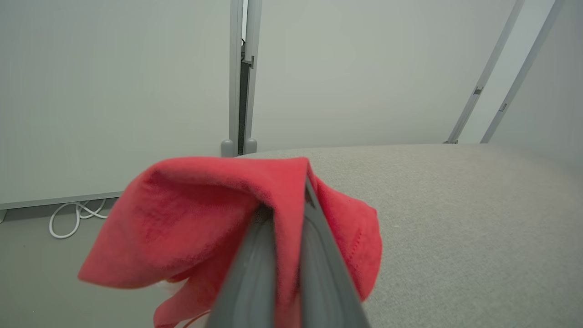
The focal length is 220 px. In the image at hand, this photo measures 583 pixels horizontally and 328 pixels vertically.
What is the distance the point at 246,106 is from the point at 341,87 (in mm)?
340

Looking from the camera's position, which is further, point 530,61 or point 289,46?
point 530,61

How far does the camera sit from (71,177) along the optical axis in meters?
0.607

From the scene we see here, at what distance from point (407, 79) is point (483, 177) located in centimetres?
53.8

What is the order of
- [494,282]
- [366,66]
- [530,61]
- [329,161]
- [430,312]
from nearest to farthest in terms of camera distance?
[430,312] < [494,282] < [329,161] < [366,66] < [530,61]

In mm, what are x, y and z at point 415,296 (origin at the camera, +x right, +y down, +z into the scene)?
(123, 132, 214)

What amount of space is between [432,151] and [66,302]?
939 millimetres

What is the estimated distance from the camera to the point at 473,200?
14.95 inches

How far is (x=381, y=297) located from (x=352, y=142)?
0.782m

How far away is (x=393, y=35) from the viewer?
74.6cm

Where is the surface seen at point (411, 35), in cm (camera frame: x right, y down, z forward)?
(43.2, -44.9, 77.2)

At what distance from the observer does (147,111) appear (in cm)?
59.9

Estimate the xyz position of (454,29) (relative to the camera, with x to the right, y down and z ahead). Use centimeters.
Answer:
(63.1, -51.1, 82.3)

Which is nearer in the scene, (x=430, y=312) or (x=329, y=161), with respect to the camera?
(x=430, y=312)

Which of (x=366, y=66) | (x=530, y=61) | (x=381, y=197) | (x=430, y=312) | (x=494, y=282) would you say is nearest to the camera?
(x=430, y=312)

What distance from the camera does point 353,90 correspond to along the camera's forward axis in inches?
31.70

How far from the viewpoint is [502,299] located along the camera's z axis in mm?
220

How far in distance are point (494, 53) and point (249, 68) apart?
111.2cm

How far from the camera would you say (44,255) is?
545 millimetres

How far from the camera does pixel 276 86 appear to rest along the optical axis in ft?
2.288

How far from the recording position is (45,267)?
0.522m

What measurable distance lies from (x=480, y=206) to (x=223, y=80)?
65.3 centimetres

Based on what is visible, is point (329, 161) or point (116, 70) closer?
point (329, 161)
